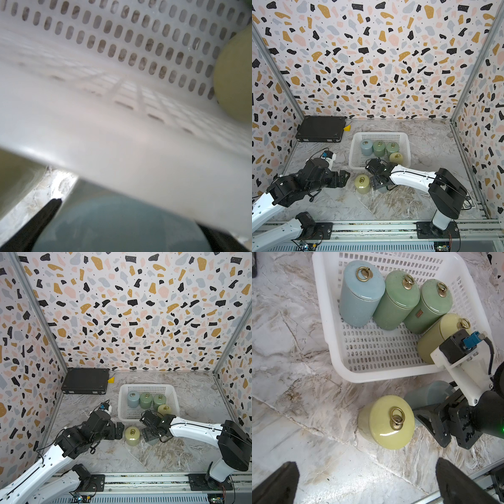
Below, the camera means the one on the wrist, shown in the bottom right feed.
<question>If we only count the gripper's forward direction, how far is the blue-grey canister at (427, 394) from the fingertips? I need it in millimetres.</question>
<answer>161 mm</answer>
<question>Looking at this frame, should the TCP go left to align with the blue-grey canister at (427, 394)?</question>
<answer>no</answer>
